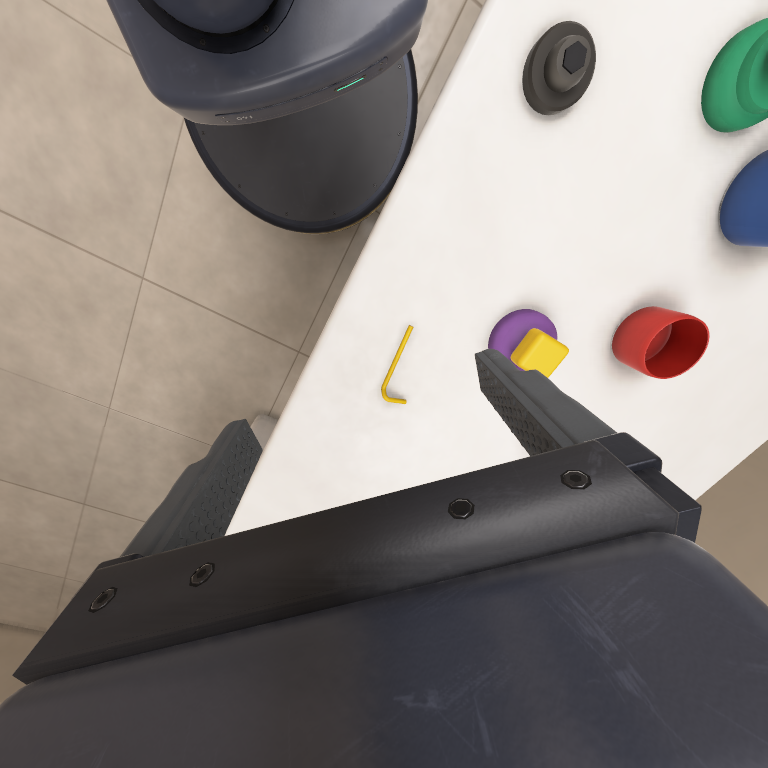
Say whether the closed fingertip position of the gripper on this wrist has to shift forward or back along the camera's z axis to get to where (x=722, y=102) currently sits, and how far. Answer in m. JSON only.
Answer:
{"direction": "forward", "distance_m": 0.221}

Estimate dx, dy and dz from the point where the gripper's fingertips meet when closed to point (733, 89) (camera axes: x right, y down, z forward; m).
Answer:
(0.404, -0.342, 0.211)

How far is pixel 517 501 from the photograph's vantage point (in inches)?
2.23

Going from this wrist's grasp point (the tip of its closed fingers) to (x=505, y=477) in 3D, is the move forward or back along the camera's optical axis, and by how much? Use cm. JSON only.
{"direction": "back", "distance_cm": 9.3}

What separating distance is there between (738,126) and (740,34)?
89 millimetres

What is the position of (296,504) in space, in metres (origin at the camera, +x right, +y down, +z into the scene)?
(-0.167, 0.230, 0.620)

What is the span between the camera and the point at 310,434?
55.6 cm

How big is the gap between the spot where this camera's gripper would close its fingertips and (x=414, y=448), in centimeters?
44.5

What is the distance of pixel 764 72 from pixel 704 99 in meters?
0.047

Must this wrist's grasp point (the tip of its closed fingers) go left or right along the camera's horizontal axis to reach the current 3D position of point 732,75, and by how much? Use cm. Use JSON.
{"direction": "right", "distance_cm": 39.8}

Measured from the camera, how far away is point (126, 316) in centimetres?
122.1

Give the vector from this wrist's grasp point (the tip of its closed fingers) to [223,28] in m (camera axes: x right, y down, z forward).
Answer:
(-0.129, -0.318, 0.126)

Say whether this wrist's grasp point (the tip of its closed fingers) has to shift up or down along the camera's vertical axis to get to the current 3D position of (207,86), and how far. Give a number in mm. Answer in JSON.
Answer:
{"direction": "up", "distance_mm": 292}

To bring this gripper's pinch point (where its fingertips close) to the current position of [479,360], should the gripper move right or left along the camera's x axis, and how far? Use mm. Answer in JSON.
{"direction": "right", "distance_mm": 51}

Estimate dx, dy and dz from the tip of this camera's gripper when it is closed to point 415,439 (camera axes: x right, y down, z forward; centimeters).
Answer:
(6.5, 8.9, 41.9)

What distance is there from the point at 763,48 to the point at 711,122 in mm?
65

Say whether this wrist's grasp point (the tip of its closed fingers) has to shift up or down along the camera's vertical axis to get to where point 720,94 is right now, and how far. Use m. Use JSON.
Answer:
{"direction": "up", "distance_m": 0.342}

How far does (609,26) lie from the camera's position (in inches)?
14.11

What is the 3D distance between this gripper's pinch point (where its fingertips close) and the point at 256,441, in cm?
5.6

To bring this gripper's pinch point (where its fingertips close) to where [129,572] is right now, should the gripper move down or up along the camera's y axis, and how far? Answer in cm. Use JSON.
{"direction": "down", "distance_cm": 3.0}
